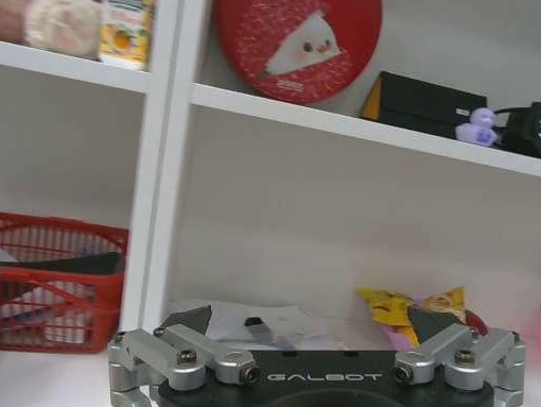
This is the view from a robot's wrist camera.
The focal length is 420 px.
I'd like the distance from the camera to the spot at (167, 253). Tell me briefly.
Somewhere near 38.3 cm.
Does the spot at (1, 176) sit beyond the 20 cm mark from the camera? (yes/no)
yes
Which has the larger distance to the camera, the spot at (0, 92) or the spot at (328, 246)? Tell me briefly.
the spot at (328, 246)
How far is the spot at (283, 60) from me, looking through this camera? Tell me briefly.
It's roughly 50.2 cm from the lens.
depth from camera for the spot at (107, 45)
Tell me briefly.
36.8 cm, roughly.
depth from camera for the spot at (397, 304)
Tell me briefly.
The spot at (397, 304) sits about 59.6 cm away.
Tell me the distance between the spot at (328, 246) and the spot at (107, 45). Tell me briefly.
I'd say 42.0 cm.
